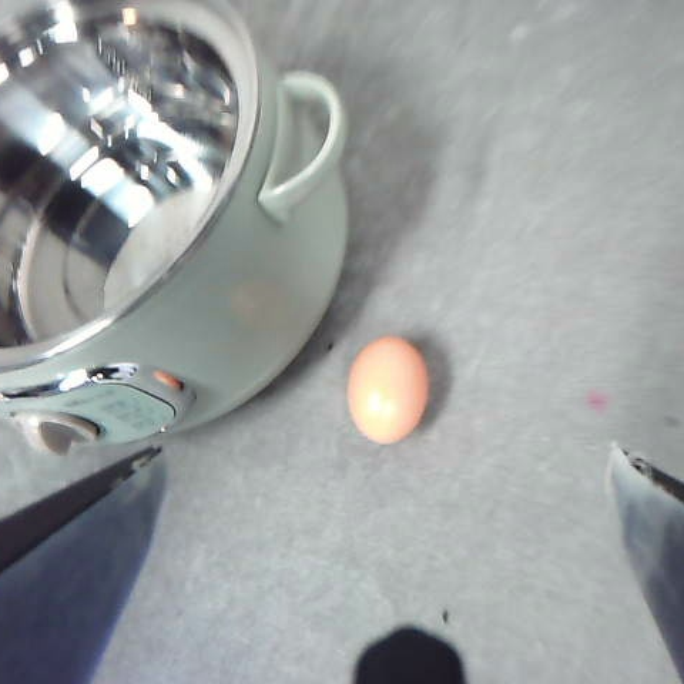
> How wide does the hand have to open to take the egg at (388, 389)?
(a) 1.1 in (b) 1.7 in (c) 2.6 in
b
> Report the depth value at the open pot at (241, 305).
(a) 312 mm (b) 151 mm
a
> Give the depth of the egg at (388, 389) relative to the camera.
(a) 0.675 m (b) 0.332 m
b
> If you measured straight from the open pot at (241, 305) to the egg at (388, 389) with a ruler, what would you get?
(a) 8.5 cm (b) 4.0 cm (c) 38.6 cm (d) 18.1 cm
a
